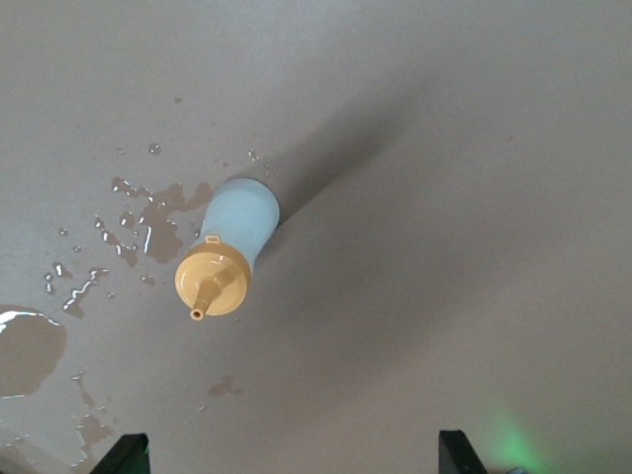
Q1. What is the distance between the camera and pixel (x=559, y=12) in inches?
A1. 16.8 inches

Q2. Give me the direct distance from pixel (x=119, y=373) to pixel (x=131, y=162). Measure in inches.
A2. 10.5 inches

Q3. Tell me the distance from the camera to pixel (x=131, y=162). Measure in inches.
A3. 19.3 inches

Q4. How far back from the lens is pixel (x=349, y=408) in inches?
A4. 23.9 inches

Q5. Estimate how far from the lens pixel (x=405, y=404) is. Measure in inches.
A5. 23.7 inches

